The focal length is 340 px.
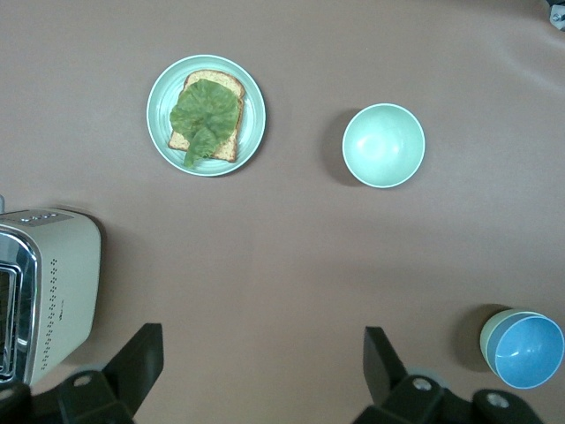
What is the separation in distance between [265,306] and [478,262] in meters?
0.41

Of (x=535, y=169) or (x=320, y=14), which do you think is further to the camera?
(x=535, y=169)

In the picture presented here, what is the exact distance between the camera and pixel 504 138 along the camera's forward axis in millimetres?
611

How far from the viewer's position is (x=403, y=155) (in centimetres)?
58.9

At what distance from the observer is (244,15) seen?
57.8cm

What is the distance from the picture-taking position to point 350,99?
59.9 cm

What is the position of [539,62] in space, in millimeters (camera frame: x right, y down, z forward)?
(447, -270, 596)

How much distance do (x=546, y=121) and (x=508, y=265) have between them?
0.883 ft

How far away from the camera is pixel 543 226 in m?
0.63

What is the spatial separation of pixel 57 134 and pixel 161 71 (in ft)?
0.70

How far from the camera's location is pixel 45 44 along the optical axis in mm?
578

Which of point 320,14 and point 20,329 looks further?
point 320,14

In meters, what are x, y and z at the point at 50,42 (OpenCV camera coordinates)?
(-0.399, -0.294, 0.578)

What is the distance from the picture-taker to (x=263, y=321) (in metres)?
0.64

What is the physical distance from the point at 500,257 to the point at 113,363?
696mm

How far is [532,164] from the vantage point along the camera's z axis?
0.62 m

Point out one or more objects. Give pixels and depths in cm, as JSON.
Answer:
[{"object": "green bowl", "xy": [488, 329], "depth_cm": 61.2}, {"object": "blue bowl", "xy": [529, 351], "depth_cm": 62.5}]

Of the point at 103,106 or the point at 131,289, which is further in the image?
the point at 131,289
